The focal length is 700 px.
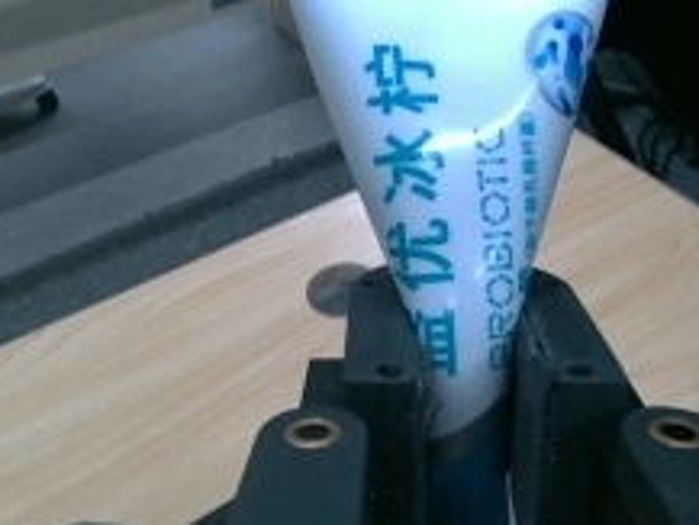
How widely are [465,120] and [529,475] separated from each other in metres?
0.043

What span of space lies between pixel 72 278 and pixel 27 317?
115mm

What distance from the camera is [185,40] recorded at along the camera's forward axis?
83.74 inches

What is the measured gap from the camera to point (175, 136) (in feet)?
5.763

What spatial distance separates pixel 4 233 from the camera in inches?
60.35

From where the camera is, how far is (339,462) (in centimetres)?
6.7

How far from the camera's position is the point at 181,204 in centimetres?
155.4

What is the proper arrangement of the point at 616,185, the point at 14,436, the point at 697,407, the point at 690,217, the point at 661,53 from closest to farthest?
the point at 697,407 < the point at 14,436 < the point at 690,217 < the point at 616,185 < the point at 661,53

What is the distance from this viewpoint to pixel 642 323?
41.7cm

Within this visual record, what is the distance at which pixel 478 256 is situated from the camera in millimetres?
83

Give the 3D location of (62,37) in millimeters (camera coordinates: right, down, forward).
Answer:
(-526, -415, 1325)

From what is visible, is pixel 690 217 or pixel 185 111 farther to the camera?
pixel 185 111

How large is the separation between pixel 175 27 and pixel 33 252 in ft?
1.792

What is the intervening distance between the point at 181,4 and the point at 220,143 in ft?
1.255

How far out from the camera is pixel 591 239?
1.556ft

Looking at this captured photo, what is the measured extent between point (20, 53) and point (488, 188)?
141.6 cm

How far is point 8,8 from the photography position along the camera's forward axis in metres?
1.251

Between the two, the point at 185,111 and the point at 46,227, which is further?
the point at 185,111

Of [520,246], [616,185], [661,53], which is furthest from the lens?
[661,53]

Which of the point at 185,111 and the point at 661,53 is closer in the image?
the point at 661,53

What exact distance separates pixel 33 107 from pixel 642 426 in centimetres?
204.6

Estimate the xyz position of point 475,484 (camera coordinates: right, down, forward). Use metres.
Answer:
(0.017, 0.030, 0.091)

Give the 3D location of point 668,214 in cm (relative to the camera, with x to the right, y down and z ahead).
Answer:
(22.7, -3.4, 48.7)
